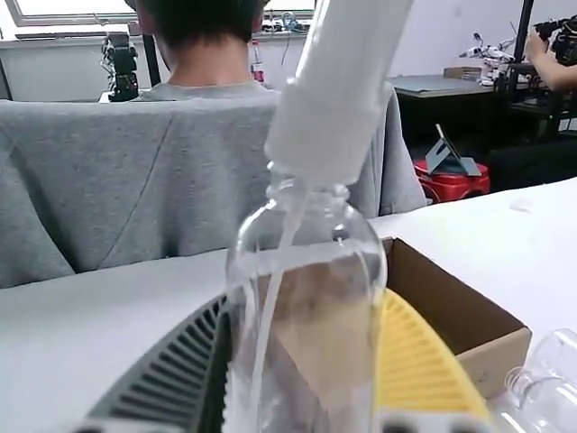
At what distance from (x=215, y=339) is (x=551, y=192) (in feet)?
2.151

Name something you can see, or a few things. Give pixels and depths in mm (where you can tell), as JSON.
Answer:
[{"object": "clear bottle", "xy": [306, 244]}, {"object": "open cardboard box", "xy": [451, 308], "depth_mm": 325}]

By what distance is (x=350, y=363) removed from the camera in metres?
0.104

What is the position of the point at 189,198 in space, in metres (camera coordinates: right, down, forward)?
(-0.109, -0.021, 0.446)

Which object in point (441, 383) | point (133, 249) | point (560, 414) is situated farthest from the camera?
point (133, 249)

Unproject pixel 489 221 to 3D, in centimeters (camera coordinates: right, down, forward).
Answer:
(26.0, 0.5, 53.1)

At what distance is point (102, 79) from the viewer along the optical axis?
63.11 inches

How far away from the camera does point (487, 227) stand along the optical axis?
515mm

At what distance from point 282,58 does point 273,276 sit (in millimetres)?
1811

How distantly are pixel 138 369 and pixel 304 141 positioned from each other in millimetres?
63

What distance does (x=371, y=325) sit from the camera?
105mm

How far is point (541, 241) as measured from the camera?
1.568 feet

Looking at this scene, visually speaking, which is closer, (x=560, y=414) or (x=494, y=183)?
(x=560, y=414)

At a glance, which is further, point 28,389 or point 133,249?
point 133,249

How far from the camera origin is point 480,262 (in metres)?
0.443

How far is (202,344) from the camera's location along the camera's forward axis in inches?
4.01

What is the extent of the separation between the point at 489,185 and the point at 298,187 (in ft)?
5.063

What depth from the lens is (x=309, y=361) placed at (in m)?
0.104
